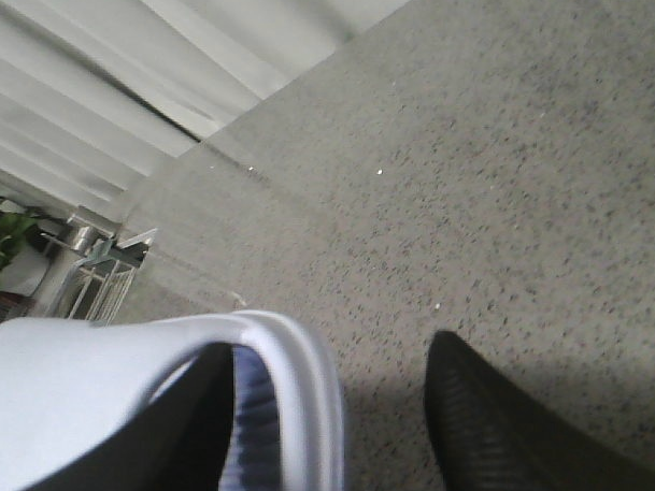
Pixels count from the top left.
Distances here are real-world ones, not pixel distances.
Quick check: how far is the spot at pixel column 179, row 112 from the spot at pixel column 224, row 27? They're about 25 cm apart.
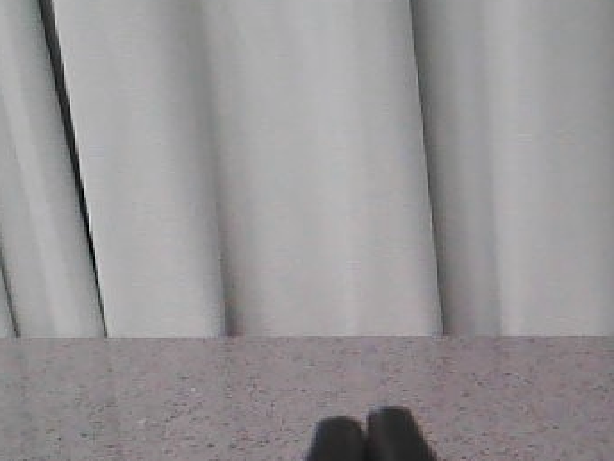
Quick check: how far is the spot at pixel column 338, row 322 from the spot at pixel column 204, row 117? They're about 19 cm apart.
